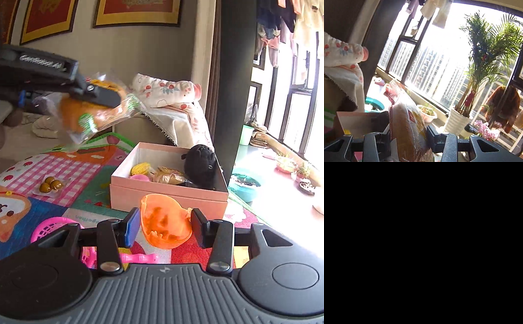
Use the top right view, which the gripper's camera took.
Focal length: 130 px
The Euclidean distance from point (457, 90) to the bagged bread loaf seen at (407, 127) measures 2.27 m.
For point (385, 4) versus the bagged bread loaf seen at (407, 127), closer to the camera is the bagged bread loaf seen at (407, 127).
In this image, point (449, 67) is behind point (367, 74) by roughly 1.38 m.
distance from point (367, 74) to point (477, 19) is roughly 1.72 m
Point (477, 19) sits 1.75 m from the camera.
